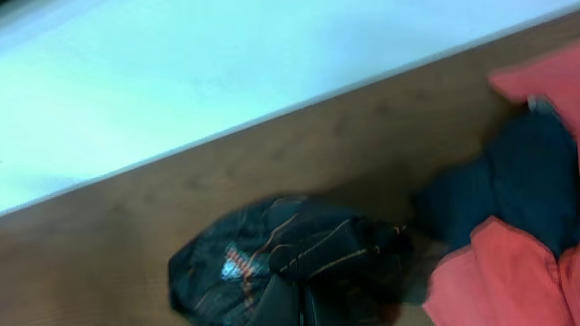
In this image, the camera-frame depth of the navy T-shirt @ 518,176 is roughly 44.4 cm.
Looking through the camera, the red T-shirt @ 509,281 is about 40.9 cm away.
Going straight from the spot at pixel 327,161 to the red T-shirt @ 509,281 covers 33.2 cm.
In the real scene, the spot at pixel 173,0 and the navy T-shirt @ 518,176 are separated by 54.5 cm, point to point.
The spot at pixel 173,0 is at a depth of 46.4 cm.
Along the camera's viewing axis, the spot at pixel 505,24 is 57.1 cm out.
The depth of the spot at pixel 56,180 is 80.6 cm.
